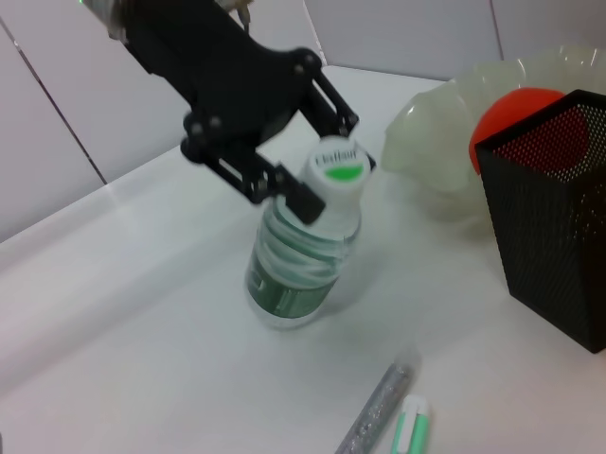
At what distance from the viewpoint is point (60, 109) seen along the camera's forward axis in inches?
31.55

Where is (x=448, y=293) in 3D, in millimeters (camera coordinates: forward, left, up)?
(390, -94, -44)

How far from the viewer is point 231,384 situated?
0.394 meters

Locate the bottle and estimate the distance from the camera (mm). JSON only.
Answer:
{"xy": [304, 269], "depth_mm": 338}

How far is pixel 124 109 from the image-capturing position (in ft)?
2.751

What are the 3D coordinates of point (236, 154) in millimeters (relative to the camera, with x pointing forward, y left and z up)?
(296, 38, 38)

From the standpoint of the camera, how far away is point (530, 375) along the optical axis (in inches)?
12.34

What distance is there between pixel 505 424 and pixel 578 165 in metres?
0.156

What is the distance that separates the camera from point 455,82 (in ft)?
1.778

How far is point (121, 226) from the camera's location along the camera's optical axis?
69.9cm

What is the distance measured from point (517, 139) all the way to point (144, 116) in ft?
2.147

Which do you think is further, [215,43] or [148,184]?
[148,184]

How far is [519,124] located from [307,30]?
2.191 ft

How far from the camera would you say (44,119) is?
79.7 cm

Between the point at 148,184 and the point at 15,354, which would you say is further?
the point at 148,184

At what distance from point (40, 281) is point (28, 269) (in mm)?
53

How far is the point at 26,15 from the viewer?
74.3 centimetres

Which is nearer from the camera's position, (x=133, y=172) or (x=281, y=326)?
(x=281, y=326)
